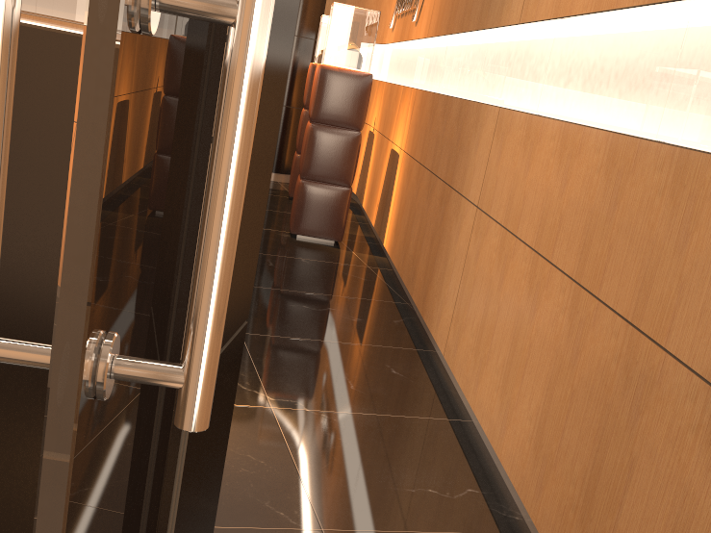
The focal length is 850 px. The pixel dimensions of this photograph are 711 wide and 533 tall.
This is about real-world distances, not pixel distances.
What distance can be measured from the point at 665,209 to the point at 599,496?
0.85 metres

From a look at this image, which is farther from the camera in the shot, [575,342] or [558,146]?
[558,146]

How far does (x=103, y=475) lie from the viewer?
26.5 inches

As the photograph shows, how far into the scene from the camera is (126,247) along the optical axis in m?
0.61

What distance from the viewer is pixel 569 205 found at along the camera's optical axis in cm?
313

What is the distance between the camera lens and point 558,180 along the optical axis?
10.8 feet

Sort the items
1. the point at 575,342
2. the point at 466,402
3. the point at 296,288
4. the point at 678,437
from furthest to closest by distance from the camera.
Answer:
the point at 296,288, the point at 466,402, the point at 575,342, the point at 678,437

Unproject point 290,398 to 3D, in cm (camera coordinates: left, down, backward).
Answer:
(30, 61, -390)

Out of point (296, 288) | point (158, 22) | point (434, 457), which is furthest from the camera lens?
point (296, 288)

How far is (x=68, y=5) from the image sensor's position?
1.33m

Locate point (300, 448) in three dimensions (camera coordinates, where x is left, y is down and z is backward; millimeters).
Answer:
(221, 733, -3403)

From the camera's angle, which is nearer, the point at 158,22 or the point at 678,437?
the point at 158,22

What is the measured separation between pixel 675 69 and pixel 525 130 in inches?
53.3

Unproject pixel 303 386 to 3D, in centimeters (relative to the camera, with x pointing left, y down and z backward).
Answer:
(25, 58, -408)

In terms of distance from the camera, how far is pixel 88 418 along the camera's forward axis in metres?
0.56

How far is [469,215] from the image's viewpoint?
180 inches

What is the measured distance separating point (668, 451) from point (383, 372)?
2447 millimetres

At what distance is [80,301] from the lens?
50 cm

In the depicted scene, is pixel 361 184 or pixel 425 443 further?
pixel 361 184

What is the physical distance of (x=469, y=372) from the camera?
4.05 meters

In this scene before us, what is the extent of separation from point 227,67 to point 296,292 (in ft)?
17.1

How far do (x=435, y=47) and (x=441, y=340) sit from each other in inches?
108

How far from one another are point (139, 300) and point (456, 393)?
12.4ft
